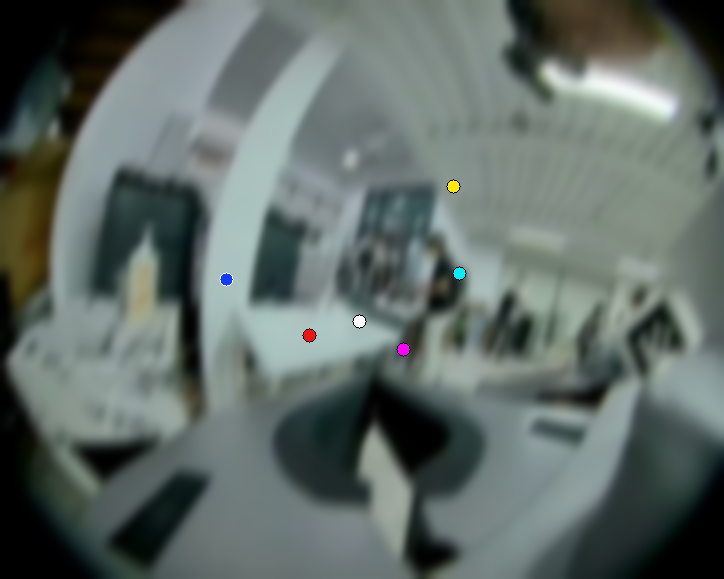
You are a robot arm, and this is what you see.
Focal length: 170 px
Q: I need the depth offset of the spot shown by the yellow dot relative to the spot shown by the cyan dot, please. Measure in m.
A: Something like 1.01 metres.
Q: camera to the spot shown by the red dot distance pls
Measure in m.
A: 0.66 metres or so.
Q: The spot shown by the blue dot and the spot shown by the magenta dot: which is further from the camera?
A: That's the spot shown by the magenta dot.
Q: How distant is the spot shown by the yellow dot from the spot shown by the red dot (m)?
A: Roughly 3.37 metres.
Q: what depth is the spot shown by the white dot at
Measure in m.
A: About 1.00 metres.
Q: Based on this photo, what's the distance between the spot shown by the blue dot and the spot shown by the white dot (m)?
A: ~0.71 metres
